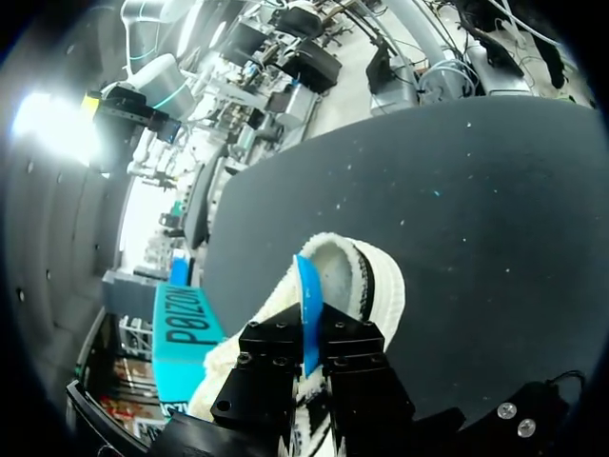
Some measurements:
<question>What's the z-distance of the point at (361, 124) from the camera (cm)?</question>
<answer>20</answer>
<question>What's the z-distance of the point at (246, 368) from the camera (cm)?</question>
<answer>6</answer>
<question>What's the z-distance of the point at (250, 104) from the camera (cm)?</question>
<answer>170</answer>
<question>What's the z-distance of the point at (177, 282) from the camera (cm)?</question>
<answer>115</answer>
<question>What's the z-distance of the point at (201, 147) from the camera (cm)?</question>
<answer>326</answer>
<question>What's the z-distance of the point at (284, 259) from the camera (cm)?</question>
<answer>25</answer>
<question>How far is the point at (201, 147) to the point at (246, 368) (cm)?</question>
<answer>420</answer>
